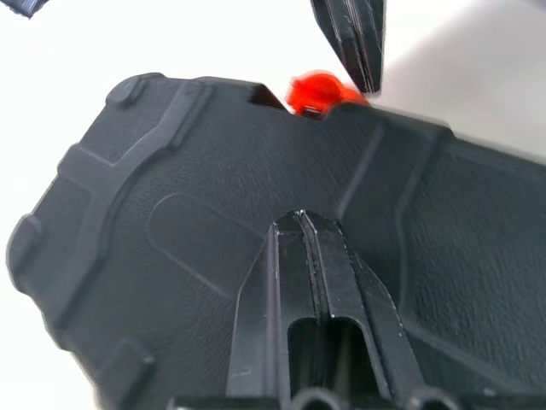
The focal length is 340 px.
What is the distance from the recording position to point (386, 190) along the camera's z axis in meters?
0.098

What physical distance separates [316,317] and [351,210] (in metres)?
0.046

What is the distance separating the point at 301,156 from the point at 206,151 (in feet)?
0.127

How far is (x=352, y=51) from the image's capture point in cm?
13.7

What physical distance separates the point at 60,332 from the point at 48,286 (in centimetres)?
2.3

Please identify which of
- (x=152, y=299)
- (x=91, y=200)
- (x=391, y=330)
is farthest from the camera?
(x=91, y=200)

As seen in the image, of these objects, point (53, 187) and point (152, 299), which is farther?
point (53, 187)

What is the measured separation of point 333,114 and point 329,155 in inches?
0.59

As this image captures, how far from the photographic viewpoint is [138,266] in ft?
0.389

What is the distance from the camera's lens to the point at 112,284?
0.394 ft

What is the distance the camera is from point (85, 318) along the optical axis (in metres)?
0.119

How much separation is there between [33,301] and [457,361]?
154 mm

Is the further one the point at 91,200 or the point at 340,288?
the point at 91,200

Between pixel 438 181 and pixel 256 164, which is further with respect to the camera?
pixel 256 164

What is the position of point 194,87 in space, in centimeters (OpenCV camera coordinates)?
(-3.3, -5.0, 14.2)

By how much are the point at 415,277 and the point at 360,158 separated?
0.126 feet

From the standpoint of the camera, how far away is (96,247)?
0.129 m

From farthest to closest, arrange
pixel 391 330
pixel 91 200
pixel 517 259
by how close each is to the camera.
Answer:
pixel 91 200, pixel 517 259, pixel 391 330

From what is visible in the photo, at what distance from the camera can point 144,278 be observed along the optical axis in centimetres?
11.5

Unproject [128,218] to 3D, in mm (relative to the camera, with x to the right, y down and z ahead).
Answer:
(-56, 5, 129)

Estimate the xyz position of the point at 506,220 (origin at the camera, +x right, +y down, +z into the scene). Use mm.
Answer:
(59, 4, 84)

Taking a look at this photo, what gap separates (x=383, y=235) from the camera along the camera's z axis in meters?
0.094

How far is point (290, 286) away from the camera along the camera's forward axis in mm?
63
